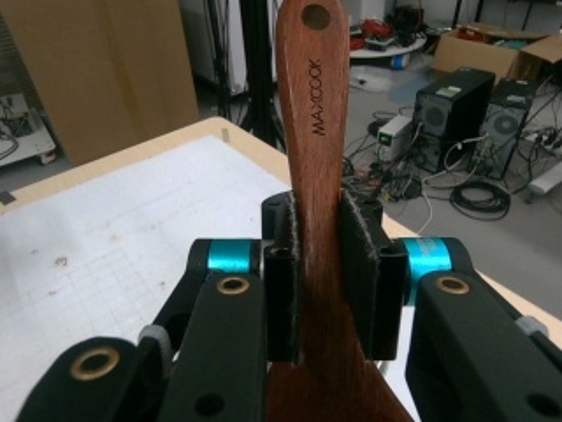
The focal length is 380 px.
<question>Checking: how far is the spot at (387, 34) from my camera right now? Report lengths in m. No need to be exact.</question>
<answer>approx. 2.80 m</answer>
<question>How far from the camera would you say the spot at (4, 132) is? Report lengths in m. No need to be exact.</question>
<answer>approx. 2.12 m</answer>
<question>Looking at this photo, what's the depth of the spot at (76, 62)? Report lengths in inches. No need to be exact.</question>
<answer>approx. 70 in</answer>
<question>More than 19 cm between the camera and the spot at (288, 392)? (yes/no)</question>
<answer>no</answer>
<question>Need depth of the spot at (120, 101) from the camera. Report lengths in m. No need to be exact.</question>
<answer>approx. 1.97 m</answer>
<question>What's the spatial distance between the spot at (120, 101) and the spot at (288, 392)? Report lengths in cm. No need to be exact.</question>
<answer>approx. 215 cm</answer>
